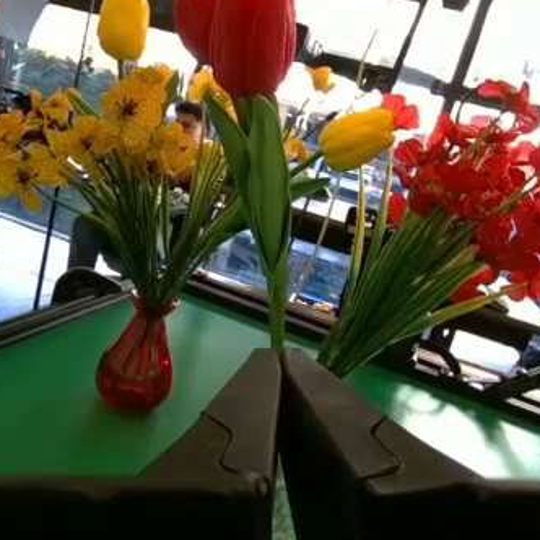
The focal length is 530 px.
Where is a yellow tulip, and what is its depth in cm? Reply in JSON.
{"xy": [124, 17], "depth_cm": 33.6}
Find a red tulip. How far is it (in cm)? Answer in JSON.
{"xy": [254, 13], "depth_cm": 17.6}
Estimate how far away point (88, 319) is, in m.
0.613
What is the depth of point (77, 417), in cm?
42.8
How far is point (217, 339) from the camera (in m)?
0.670
